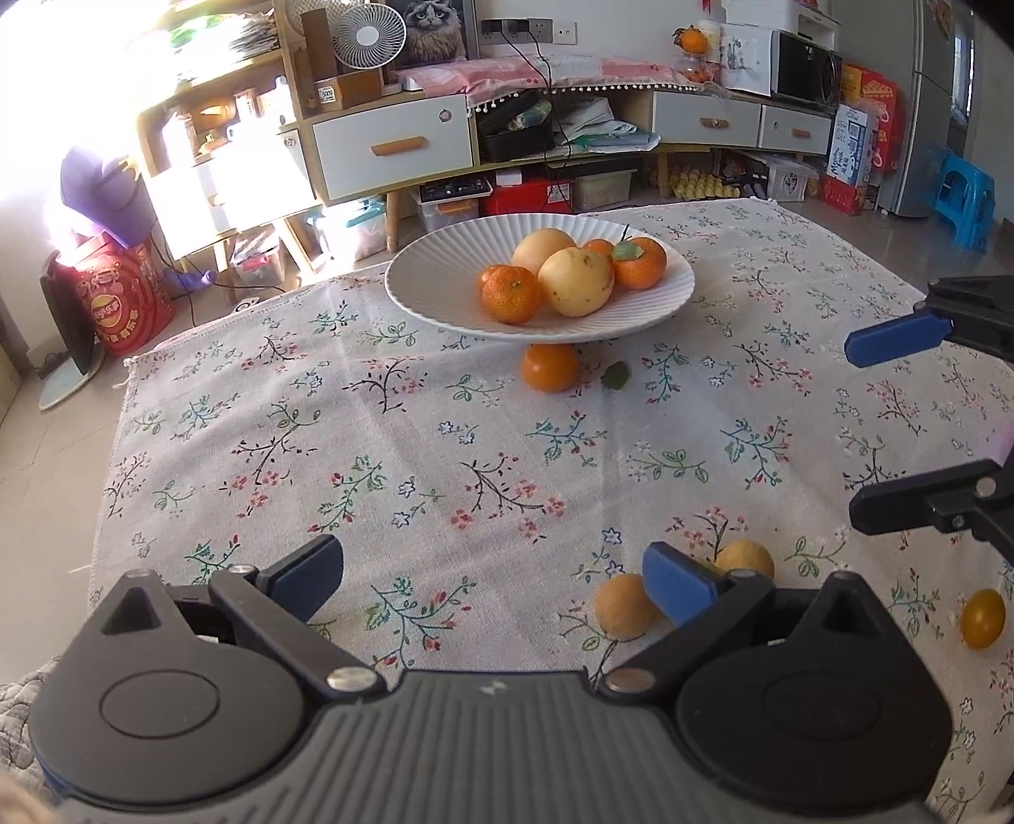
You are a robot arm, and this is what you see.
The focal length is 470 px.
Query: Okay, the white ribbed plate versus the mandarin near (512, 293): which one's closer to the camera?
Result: mandarin
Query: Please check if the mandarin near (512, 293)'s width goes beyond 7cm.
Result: nope
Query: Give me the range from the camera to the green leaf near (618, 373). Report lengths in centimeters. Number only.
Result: 28.8
